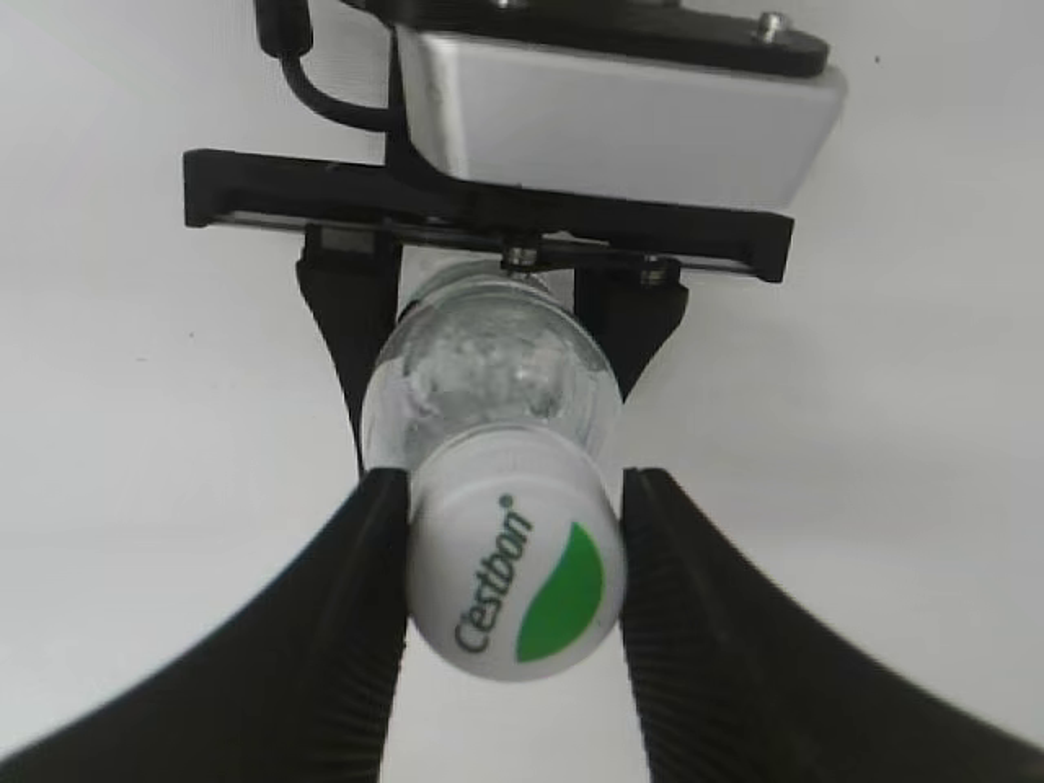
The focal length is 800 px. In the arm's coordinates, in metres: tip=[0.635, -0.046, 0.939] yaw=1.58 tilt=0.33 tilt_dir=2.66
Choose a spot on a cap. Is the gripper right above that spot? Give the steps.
Cap: at (519, 566)
Where the gripper would land: (518, 529)
Gap right in the picture: about -0.004 m
Gap up in the picture: about 0.003 m
Picture right, in the arm's axes = (cos(yaw), sin(yaw)) = (cos(1.58), sin(1.58)) = (-0.009, 1.000)
Picture up, in the arm's axes = (-sin(yaw), cos(yaw)) = (-1.000, -0.009)
Move = gap right * picture right + gap up * picture up = -0.004 * (-0.009, 1.000) + 0.003 * (-1.000, -0.009) = (-0.003, -0.004) m
New position = tip + move = (0.635, -0.046) + (-0.003, -0.004) = (0.632, -0.050) m
Length of the move = sqrt((-0.003)^2 + (-0.004)^2) = 0.005 m
Lined up (within 0.02 m)? 0.005 < 0.02, so yes
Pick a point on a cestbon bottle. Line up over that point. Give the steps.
Cestbon bottle: at (491, 374)
Where the gripper would land: (518, 529)
Gap right in the picture: about 0.001 m
Gap up in the picture: about 0.018 m
Picture right, in the arm's axes = (cos(yaw), sin(yaw)) = (cos(1.58), sin(1.58)) = (-0.009, 1.000)
Picture up, in the arm's axes = (-sin(yaw), cos(yaw)) = (-1.000, -0.009)
Move = gap right * picture right + gap up * picture up = 0.001 * (-0.009, 1.000) + 0.018 * (-1.000, -0.009) = (-0.018, 0.001) m
New position = tip + move = (0.635, -0.046) + (-0.018, 0.001) = (0.617, -0.045) m
Length of the move = sqrt((-0.018)^2 + 0.001^2) = 0.018 m
Lined up before the move (within 0.02 m)? 0.018 < 0.02, so yes
